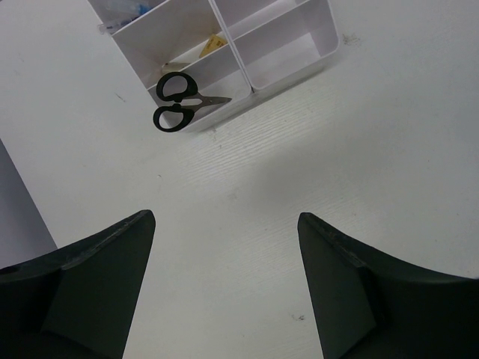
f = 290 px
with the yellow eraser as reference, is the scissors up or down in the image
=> down
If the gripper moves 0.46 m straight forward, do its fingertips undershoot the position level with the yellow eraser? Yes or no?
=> no
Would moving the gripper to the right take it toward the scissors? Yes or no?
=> no
